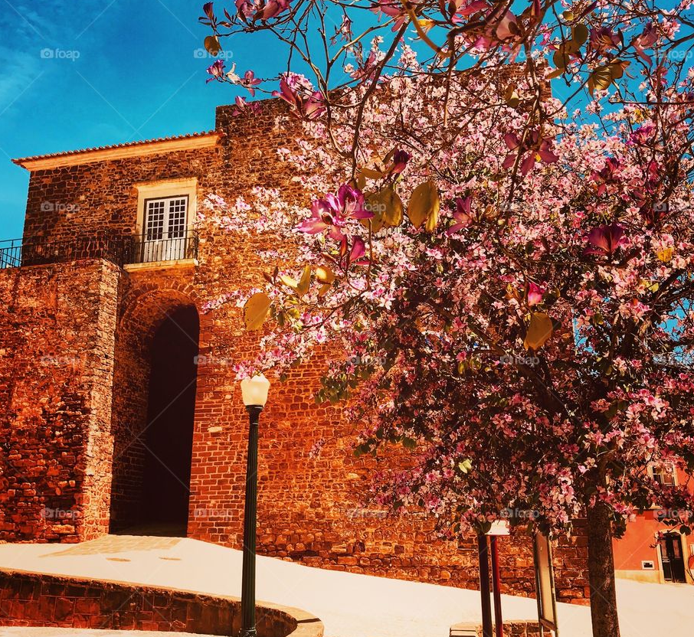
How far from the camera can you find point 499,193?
5.03 m

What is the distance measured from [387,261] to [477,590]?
798 cm

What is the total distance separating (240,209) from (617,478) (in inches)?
195

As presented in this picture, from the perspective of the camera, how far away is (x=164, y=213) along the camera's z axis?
49.0 ft

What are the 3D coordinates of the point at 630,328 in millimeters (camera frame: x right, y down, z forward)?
(2151, 72, 4719)

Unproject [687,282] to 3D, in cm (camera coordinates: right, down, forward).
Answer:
(263, -28, 481)

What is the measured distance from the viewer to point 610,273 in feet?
14.2

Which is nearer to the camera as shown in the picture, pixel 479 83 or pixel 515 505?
pixel 515 505

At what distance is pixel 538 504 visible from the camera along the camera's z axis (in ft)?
14.5

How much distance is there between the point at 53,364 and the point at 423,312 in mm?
10681

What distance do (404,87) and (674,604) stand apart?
12.5 metres

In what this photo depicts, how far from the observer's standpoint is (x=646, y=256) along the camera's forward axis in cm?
446

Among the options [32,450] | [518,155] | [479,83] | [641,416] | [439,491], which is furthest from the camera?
[32,450]

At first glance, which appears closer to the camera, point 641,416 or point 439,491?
point 641,416

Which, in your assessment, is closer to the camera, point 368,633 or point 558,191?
point 558,191

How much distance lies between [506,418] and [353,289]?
1.47 meters

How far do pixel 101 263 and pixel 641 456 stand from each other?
40.0 ft

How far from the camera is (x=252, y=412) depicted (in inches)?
236

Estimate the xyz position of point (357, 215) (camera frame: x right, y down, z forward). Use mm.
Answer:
(26, -262, 1587)

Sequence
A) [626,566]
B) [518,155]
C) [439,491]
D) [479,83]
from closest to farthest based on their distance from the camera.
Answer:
1. [518,155]
2. [439,491]
3. [479,83]
4. [626,566]

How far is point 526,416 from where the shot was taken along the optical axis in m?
4.76

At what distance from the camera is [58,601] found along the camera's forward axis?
775cm

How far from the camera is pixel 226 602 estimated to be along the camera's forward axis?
6871 mm
